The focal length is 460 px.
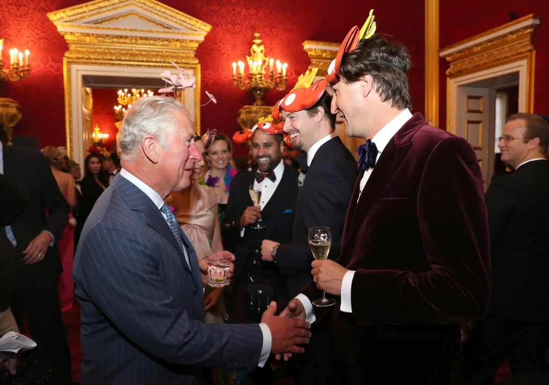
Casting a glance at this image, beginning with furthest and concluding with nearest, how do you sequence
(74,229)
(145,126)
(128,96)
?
(128,96) > (74,229) > (145,126)

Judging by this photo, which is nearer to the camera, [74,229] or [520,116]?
[520,116]

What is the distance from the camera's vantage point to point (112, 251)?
129 cm

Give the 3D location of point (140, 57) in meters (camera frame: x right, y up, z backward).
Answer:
(-2.07, 2.09, -7.09)

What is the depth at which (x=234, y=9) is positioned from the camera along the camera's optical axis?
25.0 ft

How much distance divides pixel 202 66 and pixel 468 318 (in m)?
6.93

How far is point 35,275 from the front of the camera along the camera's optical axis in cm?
281

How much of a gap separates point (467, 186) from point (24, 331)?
426 cm

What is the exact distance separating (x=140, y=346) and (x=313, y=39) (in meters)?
7.46

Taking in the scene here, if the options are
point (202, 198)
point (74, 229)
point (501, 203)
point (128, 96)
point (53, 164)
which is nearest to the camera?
point (501, 203)

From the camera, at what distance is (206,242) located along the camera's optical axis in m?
3.12

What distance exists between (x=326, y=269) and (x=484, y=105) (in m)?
7.83

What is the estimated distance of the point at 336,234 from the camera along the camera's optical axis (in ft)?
7.29

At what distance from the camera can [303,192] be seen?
236 centimetres

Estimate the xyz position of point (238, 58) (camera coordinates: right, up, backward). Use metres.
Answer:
(-0.61, 2.25, -7.68)

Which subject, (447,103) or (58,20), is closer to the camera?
(58,20)

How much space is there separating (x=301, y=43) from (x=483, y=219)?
7216 millimetres

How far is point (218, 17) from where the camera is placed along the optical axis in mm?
7566

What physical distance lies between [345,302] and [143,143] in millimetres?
815

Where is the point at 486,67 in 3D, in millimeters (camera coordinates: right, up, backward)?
(3372, 1986, -7289)

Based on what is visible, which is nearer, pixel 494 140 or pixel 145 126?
pixel 145 126

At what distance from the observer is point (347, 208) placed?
7.27 ft

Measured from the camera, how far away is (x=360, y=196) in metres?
1.49
